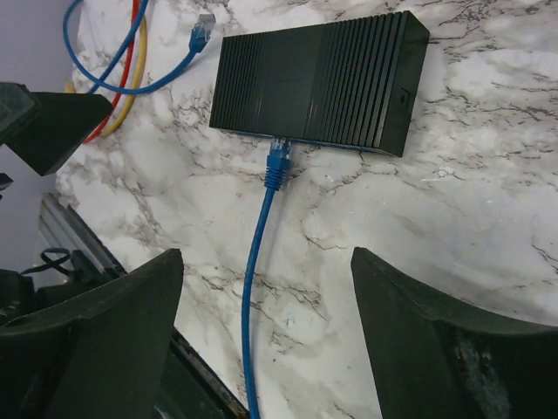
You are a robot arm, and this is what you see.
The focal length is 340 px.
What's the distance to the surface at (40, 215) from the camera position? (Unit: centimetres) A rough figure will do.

Close to 62 cm.

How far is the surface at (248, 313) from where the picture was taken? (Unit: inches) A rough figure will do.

Close to 10 in.

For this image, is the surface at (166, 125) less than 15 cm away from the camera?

nope

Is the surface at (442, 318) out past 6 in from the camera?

nope

